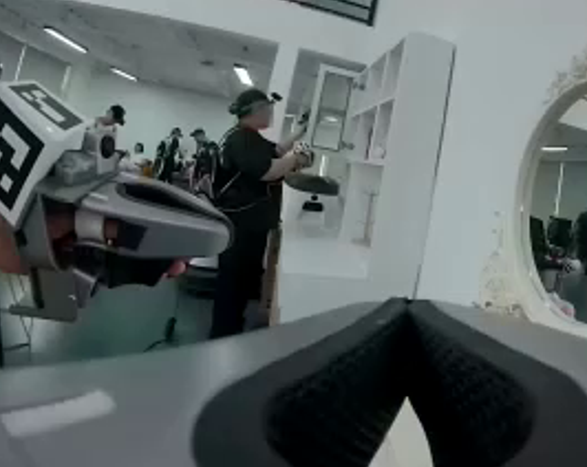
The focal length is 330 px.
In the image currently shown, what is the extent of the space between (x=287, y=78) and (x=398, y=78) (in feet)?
7.323

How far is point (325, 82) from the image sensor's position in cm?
231.4

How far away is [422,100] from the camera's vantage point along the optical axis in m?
1.276

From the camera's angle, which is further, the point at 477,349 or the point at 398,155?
the point at 398,155

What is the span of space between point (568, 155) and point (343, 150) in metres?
1.746

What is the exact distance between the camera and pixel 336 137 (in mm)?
2380

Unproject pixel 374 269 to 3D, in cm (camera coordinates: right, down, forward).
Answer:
(33.7, 16.5, 144.3)

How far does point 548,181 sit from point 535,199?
67mm

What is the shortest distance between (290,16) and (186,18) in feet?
3.648

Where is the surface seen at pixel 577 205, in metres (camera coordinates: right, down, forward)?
(0.654, -0.030, 0.600)

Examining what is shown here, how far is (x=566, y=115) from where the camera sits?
609 mm

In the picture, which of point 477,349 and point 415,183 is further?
point 415,183

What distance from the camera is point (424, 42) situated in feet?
3.990

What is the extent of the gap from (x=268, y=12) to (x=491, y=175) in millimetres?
3204

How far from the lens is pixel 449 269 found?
1.189 metres

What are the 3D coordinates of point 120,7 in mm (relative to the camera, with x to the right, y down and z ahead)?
(-2054, -2242, 3123)

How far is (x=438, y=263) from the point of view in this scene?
4.217 ft

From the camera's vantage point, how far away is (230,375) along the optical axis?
0.252ft

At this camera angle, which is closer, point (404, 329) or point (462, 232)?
point (404, 329)

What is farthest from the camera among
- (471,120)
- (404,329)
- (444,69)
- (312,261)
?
(312,261)

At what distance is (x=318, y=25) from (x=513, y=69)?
291.7cm

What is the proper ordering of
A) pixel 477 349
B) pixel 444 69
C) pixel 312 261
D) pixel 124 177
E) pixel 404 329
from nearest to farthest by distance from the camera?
1. pixel 477 349
2. pixel 404 329
3. pixel 124 177
4. pixel 444 69
5. pixel 312 261

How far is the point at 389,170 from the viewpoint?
1.344m
